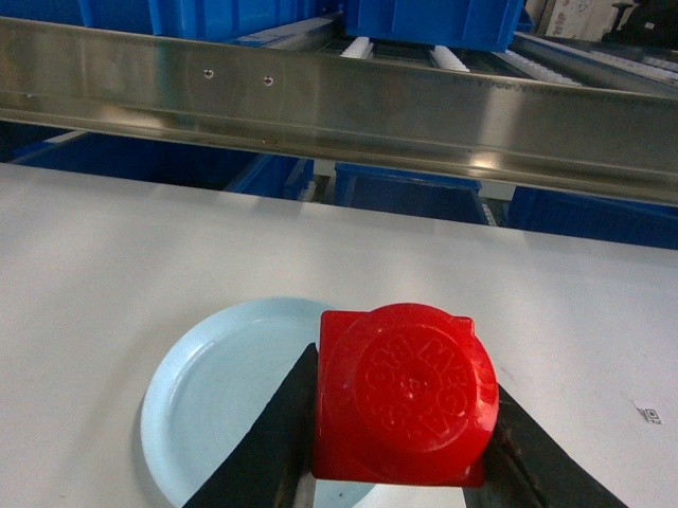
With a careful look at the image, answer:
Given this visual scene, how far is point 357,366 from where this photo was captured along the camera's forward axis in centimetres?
7.0

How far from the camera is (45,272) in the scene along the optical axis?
404 mm

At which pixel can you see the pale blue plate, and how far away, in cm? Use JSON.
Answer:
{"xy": [213, 382], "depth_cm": 32.3}

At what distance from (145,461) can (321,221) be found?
0.308 metres

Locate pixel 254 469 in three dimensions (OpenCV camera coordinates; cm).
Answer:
(-1.4, 3.1, 6.3)

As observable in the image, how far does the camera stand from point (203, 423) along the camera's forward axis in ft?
0.978

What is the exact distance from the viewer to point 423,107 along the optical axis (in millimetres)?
397

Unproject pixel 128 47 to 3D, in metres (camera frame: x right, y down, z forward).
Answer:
(-0.204, -0.201, 0.391)

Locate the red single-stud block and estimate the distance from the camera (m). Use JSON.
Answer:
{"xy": [403, 395], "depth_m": 0.067}

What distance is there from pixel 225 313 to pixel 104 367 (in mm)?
100

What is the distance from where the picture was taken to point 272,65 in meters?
0.387

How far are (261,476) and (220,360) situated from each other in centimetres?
29.3

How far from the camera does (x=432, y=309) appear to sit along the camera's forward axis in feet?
0.254

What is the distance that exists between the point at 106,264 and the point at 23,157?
41.7 cm

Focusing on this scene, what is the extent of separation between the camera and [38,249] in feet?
1.401

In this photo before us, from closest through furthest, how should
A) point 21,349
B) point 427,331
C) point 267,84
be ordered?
point 427,331 < point 21,349 < point 267,84

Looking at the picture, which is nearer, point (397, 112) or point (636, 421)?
point (636, 421)

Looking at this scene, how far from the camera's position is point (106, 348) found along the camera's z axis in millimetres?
343
